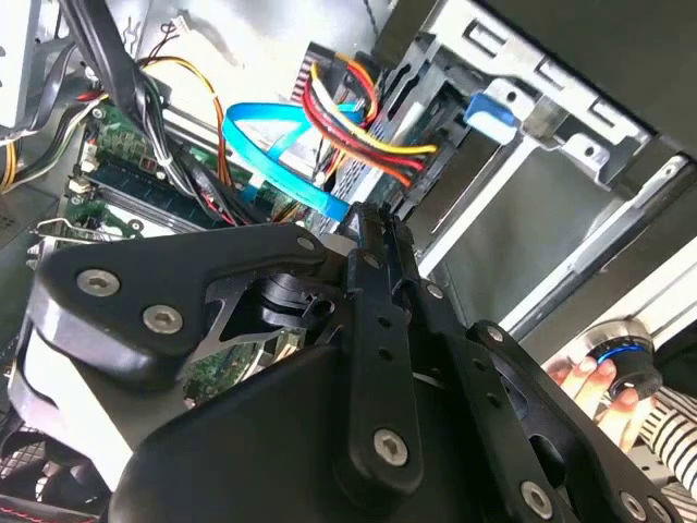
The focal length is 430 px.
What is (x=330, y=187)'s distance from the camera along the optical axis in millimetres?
236

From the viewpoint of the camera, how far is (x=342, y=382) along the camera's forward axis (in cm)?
7.5

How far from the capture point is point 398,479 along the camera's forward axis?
0.06m

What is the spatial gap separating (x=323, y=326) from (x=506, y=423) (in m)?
0.05

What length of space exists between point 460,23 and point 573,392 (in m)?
0.39

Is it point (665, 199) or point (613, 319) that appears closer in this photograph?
point (665, 199)

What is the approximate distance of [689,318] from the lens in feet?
1.35

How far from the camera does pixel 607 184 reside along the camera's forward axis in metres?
0.15

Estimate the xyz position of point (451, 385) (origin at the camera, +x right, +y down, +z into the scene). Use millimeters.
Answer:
(22, 26, 89)

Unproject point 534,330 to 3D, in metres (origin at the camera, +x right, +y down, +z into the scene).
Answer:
(0.077, 0.029, 0.176)

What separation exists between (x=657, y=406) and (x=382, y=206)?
73.3 cm

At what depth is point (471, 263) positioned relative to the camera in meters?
0.27

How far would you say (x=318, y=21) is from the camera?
26.7 cm

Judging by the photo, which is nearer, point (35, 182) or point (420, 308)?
point (420, 308)

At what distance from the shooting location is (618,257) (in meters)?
0.15

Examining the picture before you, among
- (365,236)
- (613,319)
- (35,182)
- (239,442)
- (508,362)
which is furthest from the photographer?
(613,319)

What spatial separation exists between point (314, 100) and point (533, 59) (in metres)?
0.07

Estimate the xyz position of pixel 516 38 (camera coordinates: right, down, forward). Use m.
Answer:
(0.047, -0.061, 0.119)

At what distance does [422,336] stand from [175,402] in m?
0.06

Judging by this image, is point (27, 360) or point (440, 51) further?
point (440, 51)

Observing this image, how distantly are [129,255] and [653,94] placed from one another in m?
0.14

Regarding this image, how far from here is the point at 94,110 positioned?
27.6 centimetres

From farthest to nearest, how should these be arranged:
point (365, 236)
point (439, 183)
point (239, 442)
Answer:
point (439, 183), point (365, 236), point (239, 442)
